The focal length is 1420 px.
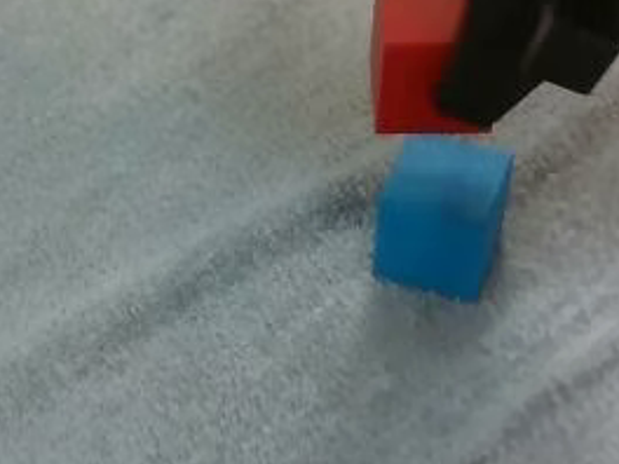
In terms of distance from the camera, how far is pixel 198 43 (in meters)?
0.615

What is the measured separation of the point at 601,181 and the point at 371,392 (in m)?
0.137

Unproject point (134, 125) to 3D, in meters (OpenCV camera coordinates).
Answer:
(-0.070, -0.043, 0.576)

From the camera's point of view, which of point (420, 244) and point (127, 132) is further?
point (127, 132)

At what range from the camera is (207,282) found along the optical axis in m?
0.512

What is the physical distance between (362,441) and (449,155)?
107 millimetres

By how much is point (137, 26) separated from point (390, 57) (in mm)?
206

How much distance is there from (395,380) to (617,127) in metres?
0.157

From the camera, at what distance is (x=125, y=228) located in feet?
1.747

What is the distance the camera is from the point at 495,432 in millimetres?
465

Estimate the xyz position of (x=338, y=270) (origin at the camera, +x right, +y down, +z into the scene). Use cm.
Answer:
(1.1, 1.4, 51.7)

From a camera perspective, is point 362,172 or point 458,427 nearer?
point 458,427

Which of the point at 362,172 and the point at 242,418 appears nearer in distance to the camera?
the point at 242,418

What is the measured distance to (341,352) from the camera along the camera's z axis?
49.0 centimetres

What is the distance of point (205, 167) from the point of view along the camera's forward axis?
55.8 centimetres

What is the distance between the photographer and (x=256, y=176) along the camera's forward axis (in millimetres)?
554

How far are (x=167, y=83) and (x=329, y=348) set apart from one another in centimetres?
16.0

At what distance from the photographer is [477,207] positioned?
48.4cm

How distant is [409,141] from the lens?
1.663 feet

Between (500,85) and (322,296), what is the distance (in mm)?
112

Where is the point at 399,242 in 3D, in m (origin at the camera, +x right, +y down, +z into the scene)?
(0.031, 0.004, 0.499)
